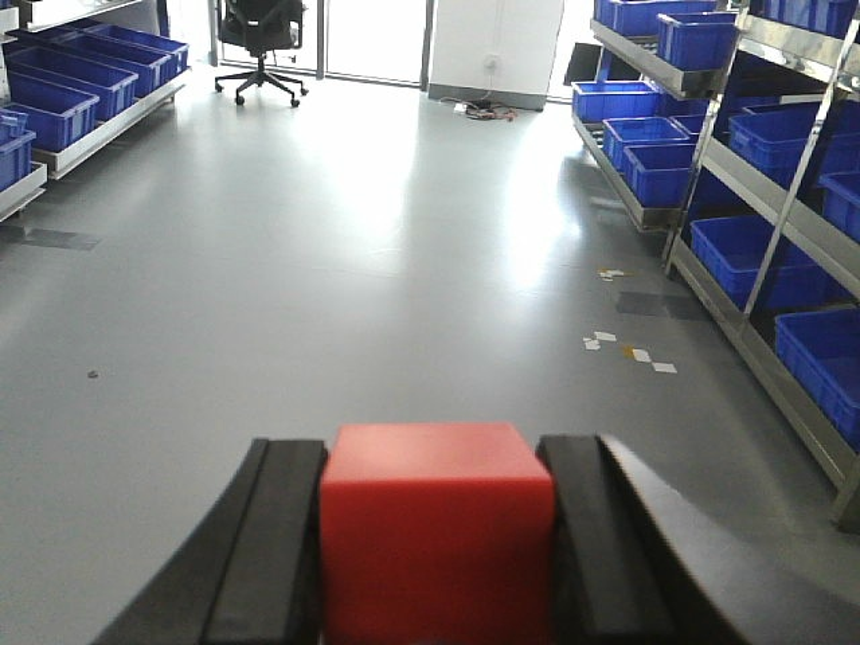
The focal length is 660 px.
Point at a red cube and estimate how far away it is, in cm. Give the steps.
Location: (437, 511)
Edges: (321, 534), (551, 534)
Apparent size = 551 - 321 = 230 px
Actual size ≈ 3.2 cm
Distance from the camera = focal length * actual size / apparent size = 660 * 3.2 / 230 = 9.2 cm
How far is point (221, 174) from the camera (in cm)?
315.6
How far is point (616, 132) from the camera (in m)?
3.183
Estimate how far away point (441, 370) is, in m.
1.943
